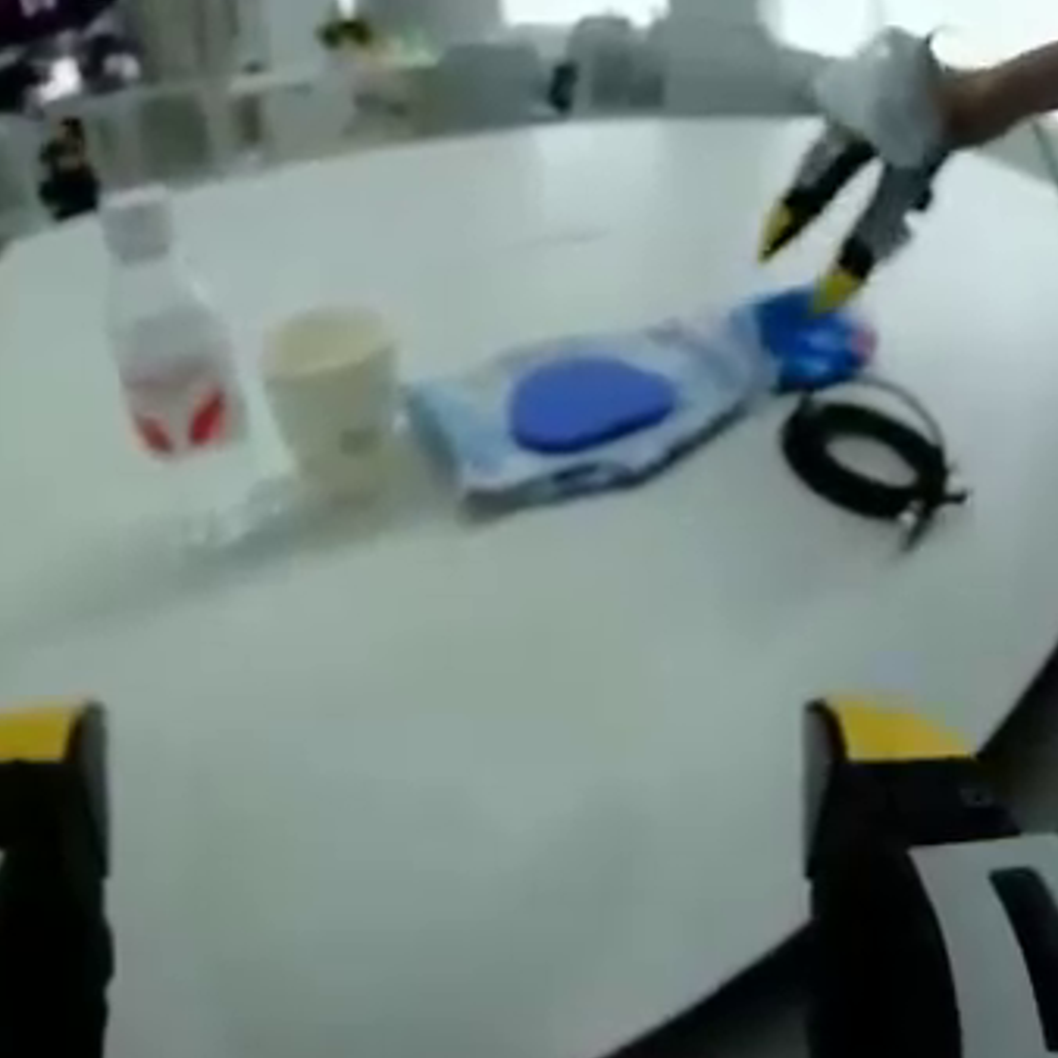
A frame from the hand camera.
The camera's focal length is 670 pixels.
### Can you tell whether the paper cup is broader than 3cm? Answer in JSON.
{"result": true}

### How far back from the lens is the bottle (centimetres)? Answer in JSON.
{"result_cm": 26.3}

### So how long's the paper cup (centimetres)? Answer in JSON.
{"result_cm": 10.1}

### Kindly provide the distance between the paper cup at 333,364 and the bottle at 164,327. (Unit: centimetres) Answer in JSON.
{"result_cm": 8.0}

